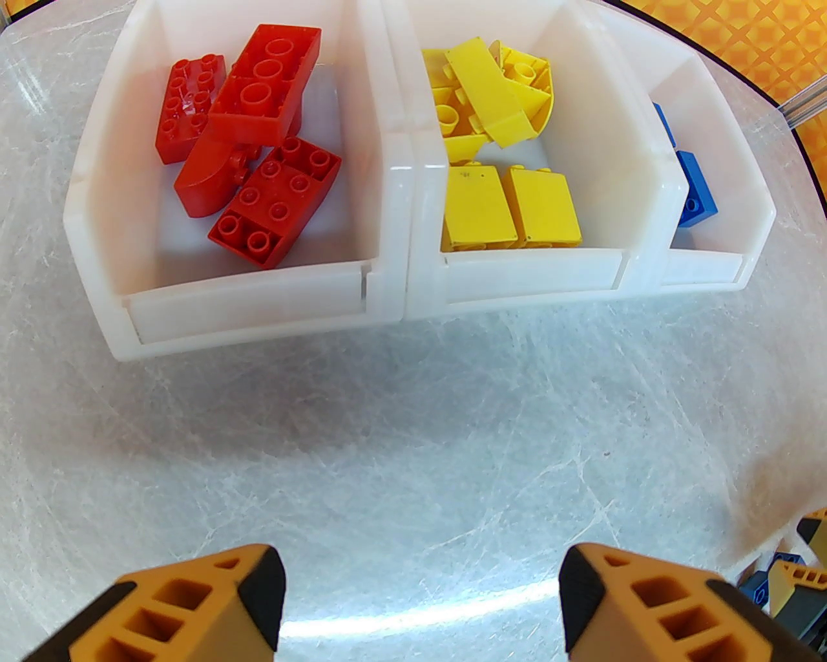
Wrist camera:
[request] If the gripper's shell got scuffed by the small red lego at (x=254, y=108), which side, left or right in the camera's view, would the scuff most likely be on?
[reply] Left
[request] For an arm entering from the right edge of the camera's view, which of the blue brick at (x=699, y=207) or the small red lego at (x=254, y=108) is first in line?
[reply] The blue brick
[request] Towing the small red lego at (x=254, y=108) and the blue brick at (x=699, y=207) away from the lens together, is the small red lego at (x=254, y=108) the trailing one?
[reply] Yes
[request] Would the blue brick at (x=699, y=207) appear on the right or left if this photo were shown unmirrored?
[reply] Right
